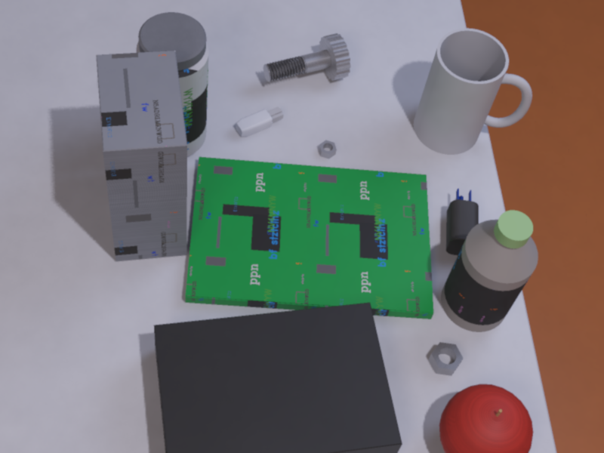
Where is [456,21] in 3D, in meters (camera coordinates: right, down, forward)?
(0.178, -0.237, 1.133)

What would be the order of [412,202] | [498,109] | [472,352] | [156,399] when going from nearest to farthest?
[156,399], [472,352], [412,202], [498,109]

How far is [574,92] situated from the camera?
82.05 inches

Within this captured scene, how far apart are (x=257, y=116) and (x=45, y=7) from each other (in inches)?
10.93

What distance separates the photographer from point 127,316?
0.894 metres

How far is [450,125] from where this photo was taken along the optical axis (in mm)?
990

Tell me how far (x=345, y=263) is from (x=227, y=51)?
293mm

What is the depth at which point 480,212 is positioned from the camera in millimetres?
995

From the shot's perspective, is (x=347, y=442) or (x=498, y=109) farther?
(x=498, y=109)

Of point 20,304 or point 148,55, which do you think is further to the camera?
point 20,304

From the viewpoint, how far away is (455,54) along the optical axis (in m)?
0.997

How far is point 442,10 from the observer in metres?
1.140

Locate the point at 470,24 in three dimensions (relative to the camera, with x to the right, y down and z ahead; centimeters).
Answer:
(37.1, -44.4, 215.8)

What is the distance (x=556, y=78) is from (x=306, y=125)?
121.6 centimetres

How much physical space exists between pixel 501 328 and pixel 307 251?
0.197 m

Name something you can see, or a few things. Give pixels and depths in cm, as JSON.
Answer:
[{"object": "nut", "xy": [448, 351], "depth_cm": 90.0}]

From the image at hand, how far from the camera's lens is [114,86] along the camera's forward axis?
80.8cm

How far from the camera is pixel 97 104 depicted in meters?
1.017
